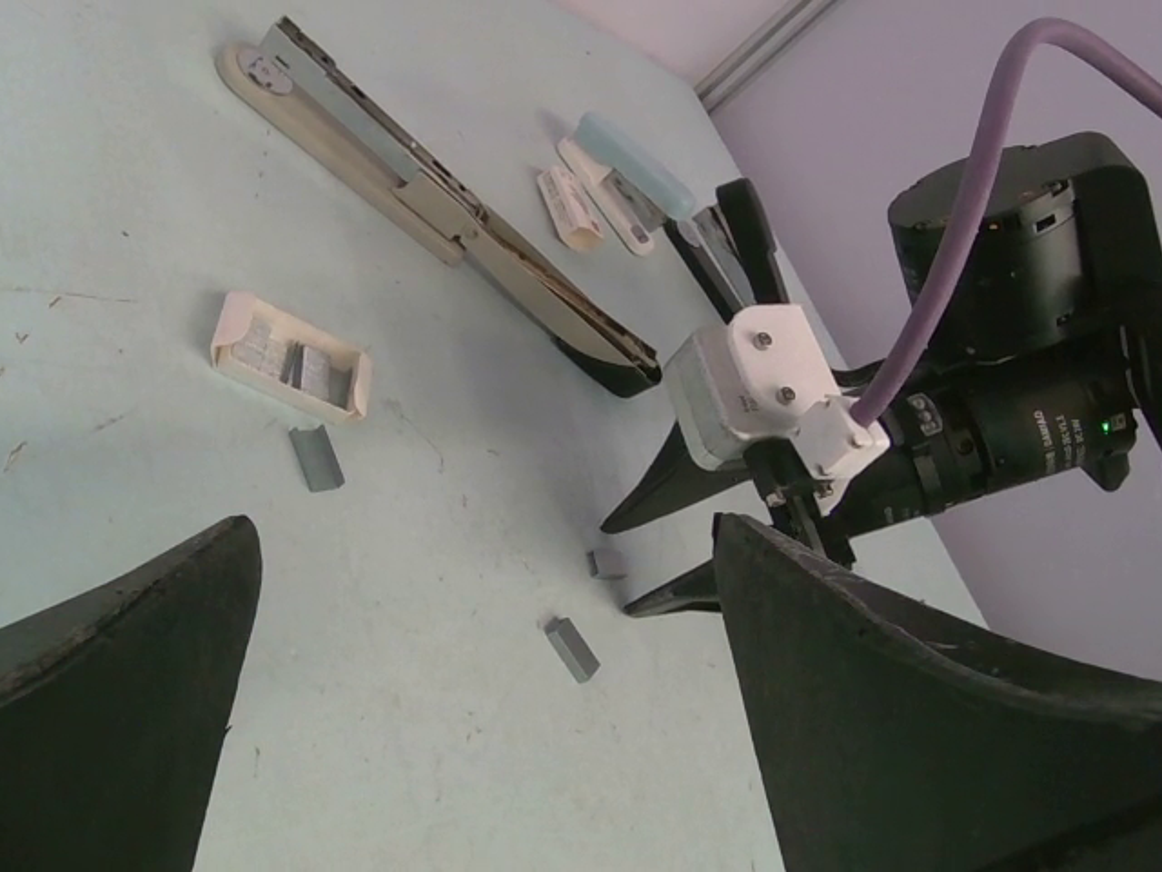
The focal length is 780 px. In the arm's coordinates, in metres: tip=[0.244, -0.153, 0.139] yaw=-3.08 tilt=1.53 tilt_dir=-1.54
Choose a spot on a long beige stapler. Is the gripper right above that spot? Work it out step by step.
Long beige stapler: at (284, 77)
Going straight down, the gripper lands at: (205, 710)
Error right in the image ≈ -0.036 m (measured parallel to the ground, though from here the point appears right of the landing spot)
Error up in the image ≈ 0.291 m
Image right, in the arm's axes = (cos(yaw), sin(yaw)) = (cos(-3.08), sin(-3.08)) = (-0.998, -0.062)
Image up, in the arm's axes = (-sin(yaw), cos(yaw)) = (0.062, -0.998)
Move = error right × image right + error up × image up = -0.036 × (-0.998, -0.062) + 0.291 × (0.062, -0.998) = (0.054, -0.288) m
Target = tip + move = (0.244, -0.153) + (0.054, -0.288) = (0.298, -0.441) m
Length of the move = √(0.054² + (-0.288)²) = 0.293 m
Lined up (within 0.02 m)? 0.293 ≥ 0.02, so no
